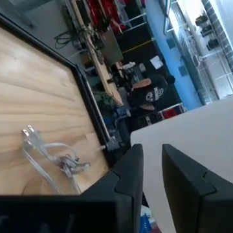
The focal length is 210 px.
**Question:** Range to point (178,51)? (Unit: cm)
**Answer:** Around 483.4 cm.

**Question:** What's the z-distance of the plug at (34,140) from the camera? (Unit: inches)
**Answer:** It's 14.7 in away.

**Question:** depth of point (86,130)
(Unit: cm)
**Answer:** Roughly 72.5 cm from the viewpoint.

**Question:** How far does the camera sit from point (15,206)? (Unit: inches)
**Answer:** It's roughly 1.5 in from the lens.

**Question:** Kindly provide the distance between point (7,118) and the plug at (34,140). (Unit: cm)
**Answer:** Roughly 5.6 cm in a straight line.

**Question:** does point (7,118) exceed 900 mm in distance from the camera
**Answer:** No

